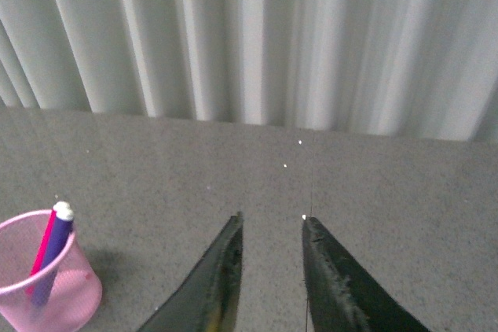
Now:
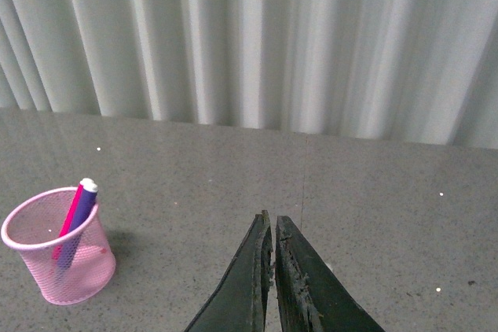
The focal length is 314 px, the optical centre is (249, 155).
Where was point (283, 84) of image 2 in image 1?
[287, 76]
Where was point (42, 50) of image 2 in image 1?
[23, 43]
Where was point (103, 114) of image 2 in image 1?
[93, 110]
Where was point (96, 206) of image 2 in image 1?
[73, 233]
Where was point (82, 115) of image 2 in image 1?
[71, 112]
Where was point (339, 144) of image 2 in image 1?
[349, 142]
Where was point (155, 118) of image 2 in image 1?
[149, 114]
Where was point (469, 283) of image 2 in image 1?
out of view
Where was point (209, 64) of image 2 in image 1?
[206, 55]
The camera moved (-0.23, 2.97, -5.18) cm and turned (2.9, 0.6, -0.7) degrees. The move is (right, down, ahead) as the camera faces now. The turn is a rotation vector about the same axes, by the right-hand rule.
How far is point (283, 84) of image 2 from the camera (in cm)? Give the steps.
Same point in image 1: (287, 76)
Lens distortion: small
Without the rotation = (287, 76) rotated by (-2.9, -0.6, 0.7) degrees = (284, 93)
Parallax in y = 93 - 84 = 9 px, too small to triangulate
Depth by eye ~ 66.7 cm
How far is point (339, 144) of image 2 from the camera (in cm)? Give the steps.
Same point in image 1: (349, 142)
Lens distortion: small
Without the rotation = (349, 142) rotated by (-2.9, -0.6, 0.7) degrees = (345, 159)
Parallax in y = 159 - 144 = 15 px
Pixels from centre = 159 - 155 = 4 px
Depth = (focal length * move down - pixels from centre * move ahead) / parallax = (314 * 2.97 - 4 * (-5.18)) / 15 = (932.58 - (-20.72)) / 15 = 953.3 / 15 = 63.6 cm
